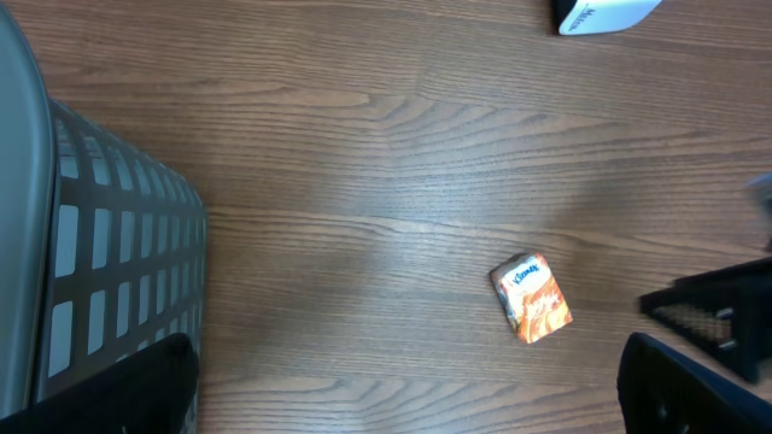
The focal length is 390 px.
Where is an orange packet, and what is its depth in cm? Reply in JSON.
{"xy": [532, 299], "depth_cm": 37.5}
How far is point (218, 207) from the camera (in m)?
0.38
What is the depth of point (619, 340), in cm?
41.5
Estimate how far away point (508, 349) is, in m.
0.40
